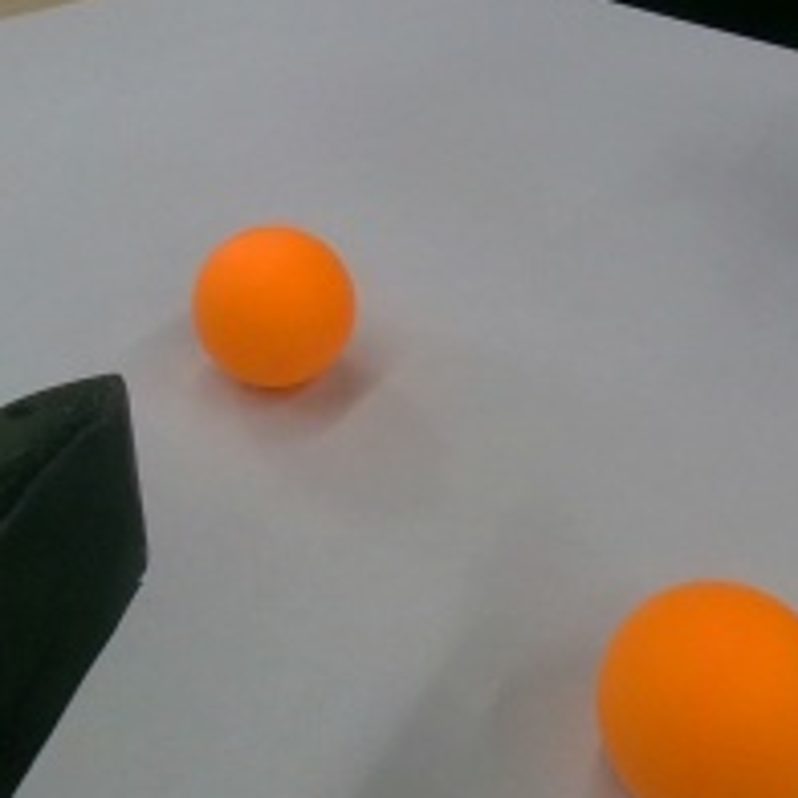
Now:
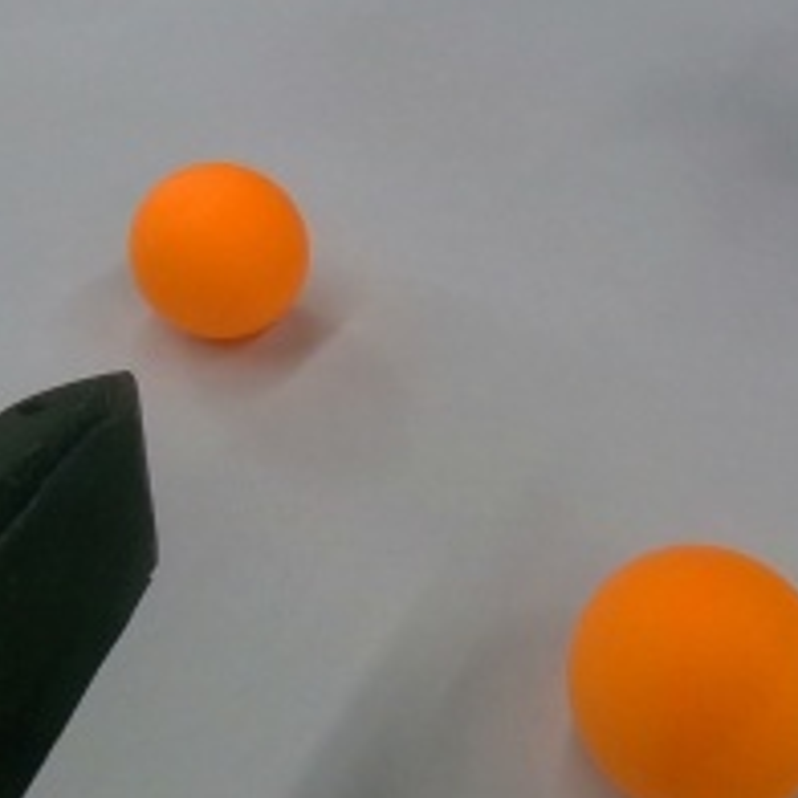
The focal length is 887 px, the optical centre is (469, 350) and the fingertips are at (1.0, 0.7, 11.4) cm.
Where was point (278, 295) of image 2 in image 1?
[327, 347]
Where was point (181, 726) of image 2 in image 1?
[226, 744]
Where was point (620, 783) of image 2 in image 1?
out of view
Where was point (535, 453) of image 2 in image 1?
[561, 496]
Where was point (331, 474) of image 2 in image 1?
[373, 513]
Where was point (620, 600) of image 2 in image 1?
[644, 628]
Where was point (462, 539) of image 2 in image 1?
[492, 574]
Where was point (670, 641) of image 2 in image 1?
[691, 666]
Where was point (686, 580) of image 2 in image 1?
[704, 610]
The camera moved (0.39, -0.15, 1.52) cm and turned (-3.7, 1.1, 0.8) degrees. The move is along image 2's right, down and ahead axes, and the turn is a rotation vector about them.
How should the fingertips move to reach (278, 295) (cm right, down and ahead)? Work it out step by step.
Match in image 1: (327, 347)
Lens distortion: small
Corrected for the turn = (327, 347) rotated by (3.7, -1.1, -0.8) degrees = (309, 292)
Parallax in x = 309 - 278 = 31 px
Pixels from centre = 309 - 469 = -160 px
Depth = (focal length * move right - pixels from centre * move ahead) / parallax = (887 * 0.39 - (-160) * 1.52) / 31 = (345.93 - (-243.2)) / 31 = 589.13 / 31 = 19.0 cm
Right of the camera = (x - centre x) * depth / focal length = (278 - 469) * 19.0 / 887 = -4.1 cm
Down from the camera = (y - centre y) * depth / focal length = (295 - 350) * 19.0 / 887 = -1.2 cm
Offset = (right, down, depth) - fingertips = (-4.1, -1.2, 19.0) - (1.0, 0.7, 11.4) = (-5.1, -1.9, 7.6) cm
Between the fingers? no
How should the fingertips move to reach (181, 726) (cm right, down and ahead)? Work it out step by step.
Match in image 1: (226, 744)
Lens distortion: small
Corrected for the turn = (226, 744) rotated by (3.7, -1.1, -0.8) degrees = (219, 682)
Parallax in y = 682 - 726 = -44 px
Pixels from centre = 682 - 350 = 332 px
Depth = (focal length * move down - pixels from centre * move ahead) / parallax = (887 * (-0.15) - 332 * 1.52) / (-44) = (-133.05 - 504.64) / (-44) = -637.69 / (-44) = 14.5 cm
Right of the camera = (x - centre x) * depth / focal length = (181 - 469) * 14.5 / 887 = -4.7 cm
Down from the camera = (y - centre y) * depth / focal length = (726 - 350) * 14.5 / 887 = 6.1 cm
Offset = (right, down, depth) - fingertips = (-4.7, 6.1, 14.5) - (1.0, 0.7, 11.4) = (-5.7, 5.4, 3.1) cm
Between the fingers? no
